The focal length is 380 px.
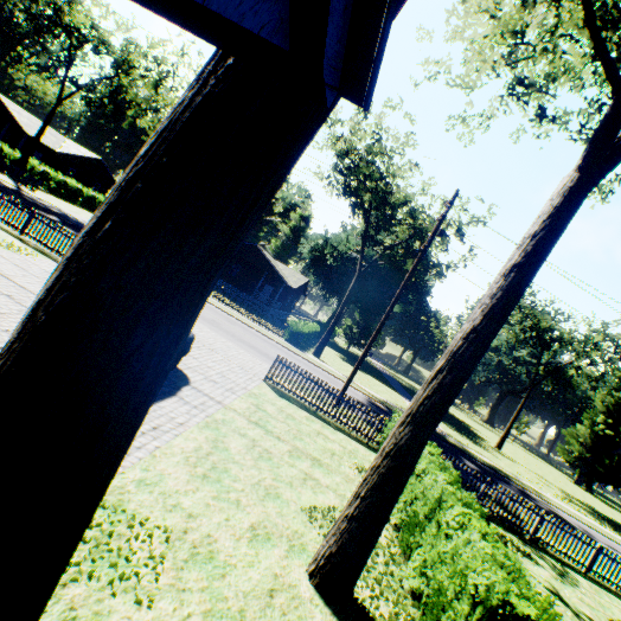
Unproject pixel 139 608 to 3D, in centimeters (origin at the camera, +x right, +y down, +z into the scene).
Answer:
(-185, 325, 430)

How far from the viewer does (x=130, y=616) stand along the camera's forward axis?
164 inches

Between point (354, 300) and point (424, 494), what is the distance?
48.9 metres

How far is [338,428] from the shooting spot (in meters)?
15.4

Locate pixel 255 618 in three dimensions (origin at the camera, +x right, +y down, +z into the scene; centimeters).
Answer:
(-68, 392, 491)

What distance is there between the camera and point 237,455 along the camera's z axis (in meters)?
8.77

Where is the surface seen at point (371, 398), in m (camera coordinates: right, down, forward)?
(4.62, 6.56, 27.84)

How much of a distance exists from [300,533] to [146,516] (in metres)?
2.91

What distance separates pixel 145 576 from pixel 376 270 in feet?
172

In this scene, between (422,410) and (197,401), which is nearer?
(422,410)

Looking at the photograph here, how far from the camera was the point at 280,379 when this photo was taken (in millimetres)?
16178

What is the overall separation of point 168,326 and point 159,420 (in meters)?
7.18

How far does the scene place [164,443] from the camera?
7.67 meters

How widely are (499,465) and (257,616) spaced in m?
32.6

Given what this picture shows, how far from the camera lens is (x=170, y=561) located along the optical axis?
510cm

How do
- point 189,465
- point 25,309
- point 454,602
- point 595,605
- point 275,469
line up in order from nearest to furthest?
point 454,602
point 189,465
point 275,469
point 25,309
point 595,605

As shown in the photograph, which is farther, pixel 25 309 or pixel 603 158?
pixel 25 309

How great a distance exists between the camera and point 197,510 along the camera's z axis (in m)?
6.31

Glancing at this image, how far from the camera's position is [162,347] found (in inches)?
85.4

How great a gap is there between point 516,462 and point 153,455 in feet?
146

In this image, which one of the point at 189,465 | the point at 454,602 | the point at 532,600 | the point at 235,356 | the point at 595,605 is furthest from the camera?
the point at 235,356

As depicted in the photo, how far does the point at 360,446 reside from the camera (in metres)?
14.7

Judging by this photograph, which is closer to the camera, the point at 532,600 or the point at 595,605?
the point at 532,600
